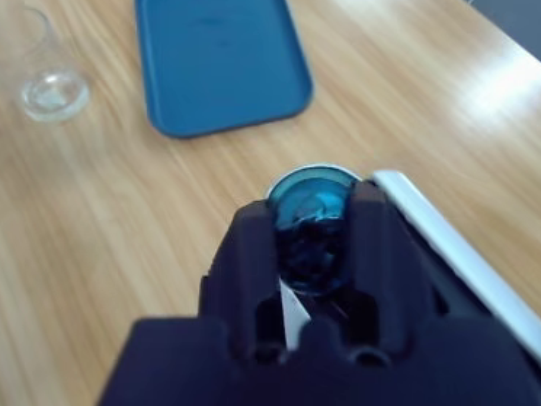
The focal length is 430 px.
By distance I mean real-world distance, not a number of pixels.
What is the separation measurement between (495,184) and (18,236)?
1.445ft

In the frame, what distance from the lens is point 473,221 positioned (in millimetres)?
377

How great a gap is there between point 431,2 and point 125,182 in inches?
16.04

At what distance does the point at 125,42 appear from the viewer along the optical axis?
511 mm

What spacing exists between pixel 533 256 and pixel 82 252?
39.6 cm

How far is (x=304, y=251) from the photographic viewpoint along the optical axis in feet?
0.363

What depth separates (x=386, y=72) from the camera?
0.466 metres

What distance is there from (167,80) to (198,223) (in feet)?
0.565

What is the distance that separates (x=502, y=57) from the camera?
1.524ft

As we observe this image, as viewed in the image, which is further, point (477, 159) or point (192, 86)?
point (192, 86)

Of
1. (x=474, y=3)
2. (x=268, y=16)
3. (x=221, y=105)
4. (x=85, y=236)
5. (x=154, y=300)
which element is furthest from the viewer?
(x=474, y=3)

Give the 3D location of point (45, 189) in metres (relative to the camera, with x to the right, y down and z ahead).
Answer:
(-0.209, -0.012, 0.430)

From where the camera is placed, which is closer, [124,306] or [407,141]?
[124,306]

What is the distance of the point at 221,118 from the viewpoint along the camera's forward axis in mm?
450

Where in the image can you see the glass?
(42, 74)

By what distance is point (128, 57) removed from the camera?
50.0cm

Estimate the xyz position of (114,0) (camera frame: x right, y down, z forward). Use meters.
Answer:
(-0.185, -0.241, 0.545)

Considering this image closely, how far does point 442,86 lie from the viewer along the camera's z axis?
0.452 meters
